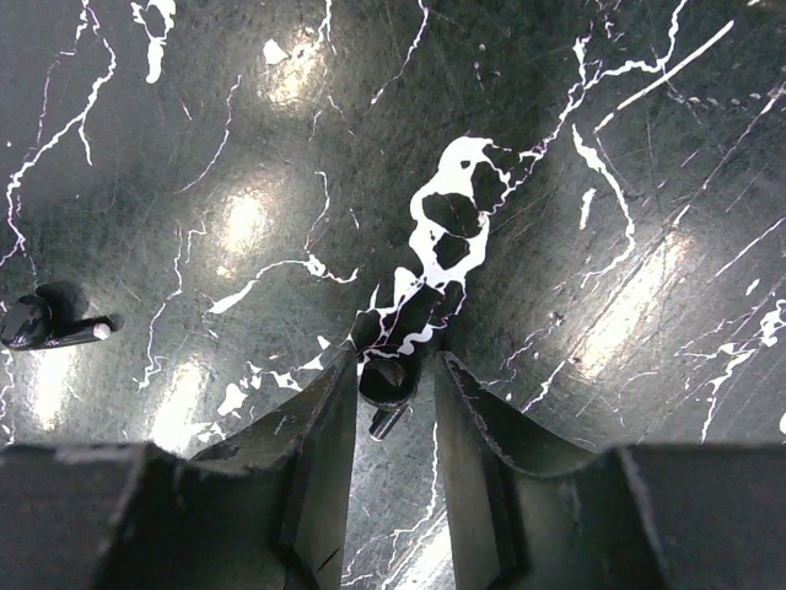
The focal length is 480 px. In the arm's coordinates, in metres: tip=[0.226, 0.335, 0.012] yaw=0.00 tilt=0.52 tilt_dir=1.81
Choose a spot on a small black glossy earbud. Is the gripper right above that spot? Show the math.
Small black glossy earbud: at (28, 326)
Spot straight below the gripper: (392, 362)
Error right in the picture ≈ -0.116 m
Error up in the picture ≈ 0.011 m
Picture right, in the arm's axes = (cos(yaw), sin(yaw)) = (cos(0.00), sin(0.00)) = (1.000, 0.000)
Picture up, in the arm's axes = (-sin(yaw), cos(yaw)) = (0.000, 1.000)
Move = error right × picture right + error up × picture up = -0.116 × (1.000, 0.000) + 0.011 × (0.000, 1.000) = (-0.116, 0.011) m
Goal = tip + move = (0.226, 0.335) + (-0.116, 0.011) = (0.110, 0.346) m
Distance to move = √((-0.116)² + 0.011²) = 0.117 m
Lined up (within 0.02 m)? 0.117 ≥ 0.02, so no
